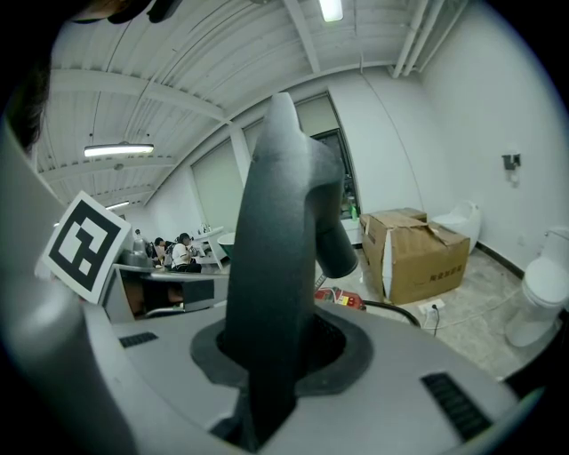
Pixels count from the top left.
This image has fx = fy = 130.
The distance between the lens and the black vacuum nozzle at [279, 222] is 0.06 m.
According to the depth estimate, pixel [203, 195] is 2.99 m from the camera.
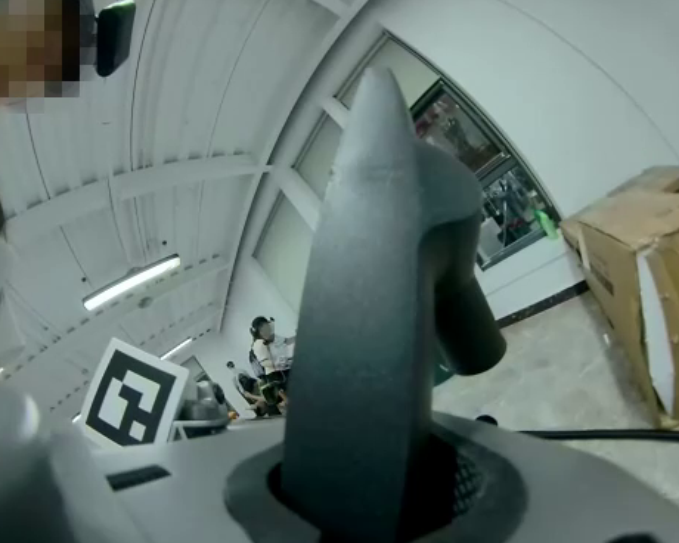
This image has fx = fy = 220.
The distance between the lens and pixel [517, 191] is 1.33 m.
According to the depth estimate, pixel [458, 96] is 1.35 m from the camera.
